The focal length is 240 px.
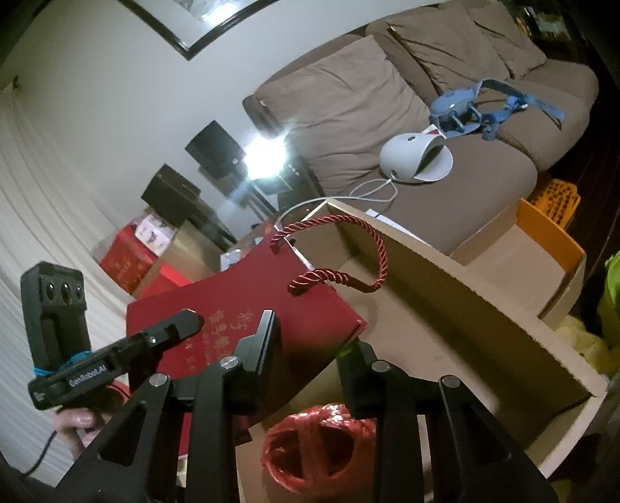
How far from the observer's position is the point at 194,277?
3.046 ft

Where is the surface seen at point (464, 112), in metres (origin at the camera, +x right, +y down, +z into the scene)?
(0.538, -0.482, 0.549)

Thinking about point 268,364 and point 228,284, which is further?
point 228,284

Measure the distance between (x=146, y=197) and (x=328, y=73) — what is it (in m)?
0.875

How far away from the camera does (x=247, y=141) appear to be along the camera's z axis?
1.056m

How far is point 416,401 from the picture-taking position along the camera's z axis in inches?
2.37

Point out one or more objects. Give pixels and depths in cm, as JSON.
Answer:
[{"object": "red twine ball", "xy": [317, 445], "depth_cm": 13.8}]

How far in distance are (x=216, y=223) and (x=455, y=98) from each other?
1.126 metres

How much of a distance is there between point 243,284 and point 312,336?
7.9 centimetres

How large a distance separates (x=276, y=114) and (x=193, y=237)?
63.8cm

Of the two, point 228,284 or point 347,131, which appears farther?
point 347,131

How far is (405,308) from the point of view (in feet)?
0.879

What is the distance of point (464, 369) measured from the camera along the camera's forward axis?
174 mm

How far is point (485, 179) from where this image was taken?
44.2 cm

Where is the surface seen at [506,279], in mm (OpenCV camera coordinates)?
(482, 55, 411)

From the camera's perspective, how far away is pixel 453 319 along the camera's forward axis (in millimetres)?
195

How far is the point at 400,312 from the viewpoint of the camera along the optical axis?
270 mm

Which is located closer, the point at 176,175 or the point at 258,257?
the point at 258,257
